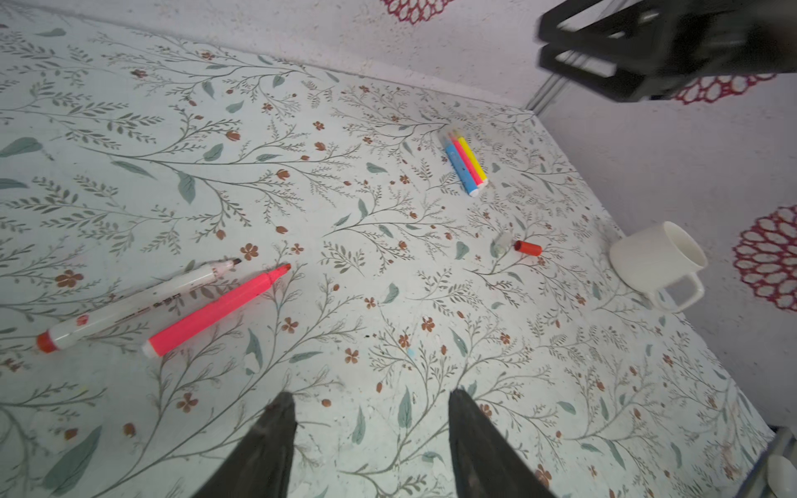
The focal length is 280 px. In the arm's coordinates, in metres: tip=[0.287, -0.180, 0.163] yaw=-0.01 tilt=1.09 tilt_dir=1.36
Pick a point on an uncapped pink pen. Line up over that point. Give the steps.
Uncapped pink pen: at (216, 310)
Going straight down, the gripper lands at: (300, 429)
Gap right in the picture ≈ -0.080 m
Gap up in the picture ≈ 0.077 m
Picture right, in the arm's axes = (cos(yaw), sin(yaw)) = (cos(-0.01), sin(-0.01)) = (1.000, -0.010)
Picture up, in the arm's axes = (-sin(yaw), cos(yaw)) = (0.010, 1.000)
Move = gap right × picture right + gap up × picture up = -0.080 × (1.000, -0.010) + 0.077 × (0.010, 1.000) = (-0.079, 0.078) m
New position = tip + move = (0.287, -0.180) + (-0.079, 0.078) = (0.208, -0.102) m
Length of the move = √((-0.079)² + 0.078²) = 0.111 m
Lined up already (within 0.02 m)? 0.111 ≥ 0.02, so no
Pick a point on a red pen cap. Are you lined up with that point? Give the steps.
Red pen cap: at (528, 248)
Going straight down, the gripper lands at: (300, 429)
Gap right in the picture ≈ 0.305 m
Gap up in the picture ≈ 0.217 m
Picture right, in the arm's axes = (cos(yaw), sin(yaw)) = (cos(-0.01), sin(-0.01)) = (1.000, -0.010)
Picture up, in the arm's axes = (-sin(yaw), cos(yaw)) = (0.010, 1.000)
Move = gap right × picture right + gap up × picture up = 0.305 × (1.000, -0.010) + 0.217 × (0.010, 1.000) = (0.307, 0.214) m
New position = tip + move = (0.287, -0.180) + (0.307, 0.214) = (0.594, 0.034) m
Length of the move = √(0.307² + 0.214²) = 0.374 m
Lined up (within 0.02 m)? 0.374 ≥ 0.02, so no
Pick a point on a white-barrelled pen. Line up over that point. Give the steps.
White-barrelled pen: at (134, 304)
Going straight down, the gripper lands at: (300, 429)
Gap right in the picture ≈ -0.137 m
Gap up in the picture ≈ 0.076 m
Picture right, in the arm's axes = (cos(yaw), sin(yaw)) = (cos(-0.01), sin(-0.01)) = (1.000, -0.010)
Picture up, in the arm's axes = (-sin(yaw), cos(yaw)) = (0.010, 1.000)
Move = gap right × picture right + gap up × picture up = -0.137 × (1.000, -0.010) + 0.076 × (0.010, 1.000) = (-0.136, 0.077) m
New position = tip + move = (0.287, -0.180) + (-0.136, 0.077) = (0.151, -0.103) m
Length of the move = √((-0.136)² + 0.077²) = 0.156 m
Lined up already (within 0.02 m)? 0.156 ≥ 0.02, so no
